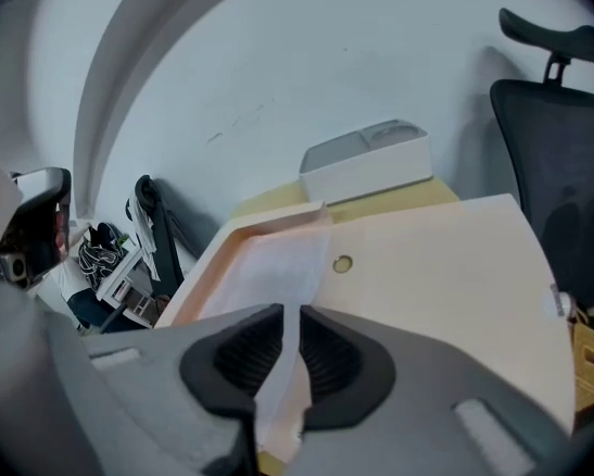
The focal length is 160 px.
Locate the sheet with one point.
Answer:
(270, 268)

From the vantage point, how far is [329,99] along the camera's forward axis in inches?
13.81

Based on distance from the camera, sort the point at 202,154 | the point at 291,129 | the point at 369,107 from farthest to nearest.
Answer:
the point at 202,154
the point at 291,129
the point at 369,107

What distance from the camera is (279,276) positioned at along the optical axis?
0.266 metres

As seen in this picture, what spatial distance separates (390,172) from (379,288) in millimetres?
218

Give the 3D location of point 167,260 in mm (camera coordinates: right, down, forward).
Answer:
(-557, 107, 599)

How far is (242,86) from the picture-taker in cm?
34.6

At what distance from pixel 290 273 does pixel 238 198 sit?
0.497 metres

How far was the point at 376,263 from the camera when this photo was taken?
0.204 metres

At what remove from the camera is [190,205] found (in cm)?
72.2

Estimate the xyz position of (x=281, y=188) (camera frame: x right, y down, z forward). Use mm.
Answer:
(-53, -172, 552)

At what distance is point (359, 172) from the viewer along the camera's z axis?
11.12 inches

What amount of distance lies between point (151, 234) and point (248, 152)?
61.2cm

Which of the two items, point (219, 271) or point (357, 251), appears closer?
point (357, 251)

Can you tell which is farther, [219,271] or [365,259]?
[219,271]

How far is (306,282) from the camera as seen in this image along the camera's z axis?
237mm

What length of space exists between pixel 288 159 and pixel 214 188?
349 mm

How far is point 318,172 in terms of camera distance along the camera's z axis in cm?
29.7
